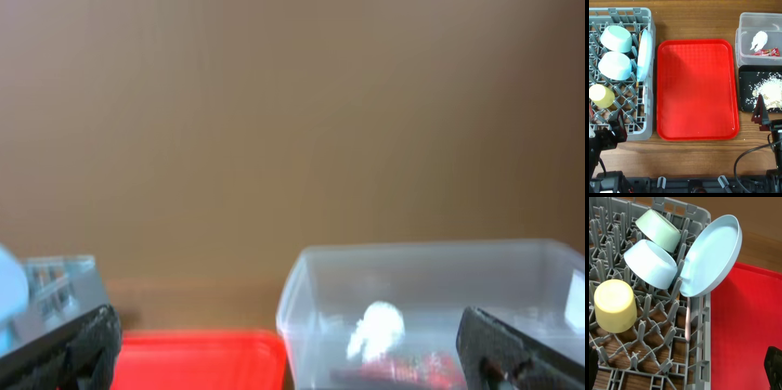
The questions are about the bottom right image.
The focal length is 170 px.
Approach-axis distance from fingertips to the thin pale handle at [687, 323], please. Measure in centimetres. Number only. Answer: 23.2
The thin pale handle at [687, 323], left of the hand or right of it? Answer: right
